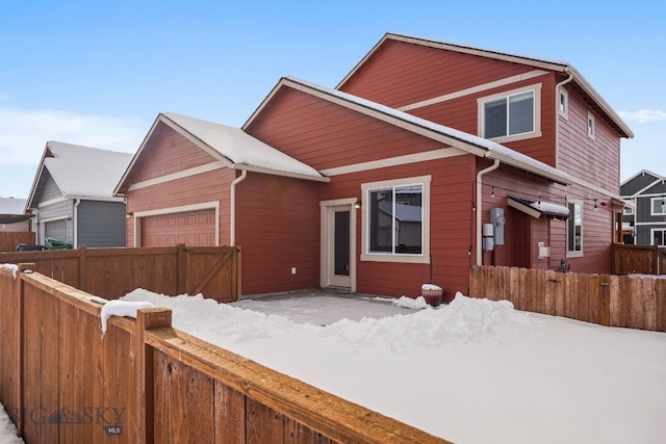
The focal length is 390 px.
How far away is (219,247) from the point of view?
28.7 ft

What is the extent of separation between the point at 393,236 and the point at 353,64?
9.72 meters

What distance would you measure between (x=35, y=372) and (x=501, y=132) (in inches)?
488

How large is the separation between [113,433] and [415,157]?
8122 mm

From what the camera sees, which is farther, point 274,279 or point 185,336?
point 274,279

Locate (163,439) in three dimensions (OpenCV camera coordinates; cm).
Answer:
(-70, 90, 160)

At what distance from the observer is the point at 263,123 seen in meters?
13.0

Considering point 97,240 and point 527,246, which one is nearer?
point 527,246

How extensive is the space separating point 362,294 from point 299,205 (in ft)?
9.63

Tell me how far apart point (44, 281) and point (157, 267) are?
200 inches

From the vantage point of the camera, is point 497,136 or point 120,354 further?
point 497,136

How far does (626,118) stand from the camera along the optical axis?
79.3 metres

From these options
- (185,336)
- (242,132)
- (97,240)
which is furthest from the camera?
(97,240)

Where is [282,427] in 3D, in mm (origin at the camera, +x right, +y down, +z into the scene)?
(-139, 569, 1073)

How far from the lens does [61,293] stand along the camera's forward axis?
2.67 metres

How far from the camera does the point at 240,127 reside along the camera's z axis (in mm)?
13570

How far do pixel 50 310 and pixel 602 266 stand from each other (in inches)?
683

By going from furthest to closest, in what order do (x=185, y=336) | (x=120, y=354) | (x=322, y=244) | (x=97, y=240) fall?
(x=97, y=240) > (x=322, y=244) > (x=120, y=354) > (x=185, y=336)

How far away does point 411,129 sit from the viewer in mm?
8969

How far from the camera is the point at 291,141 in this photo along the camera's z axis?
12.0 metres

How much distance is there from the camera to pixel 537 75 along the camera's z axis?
37.1ft

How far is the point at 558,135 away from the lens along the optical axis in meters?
11.2

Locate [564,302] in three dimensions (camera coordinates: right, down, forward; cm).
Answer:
(409, 141, 686)
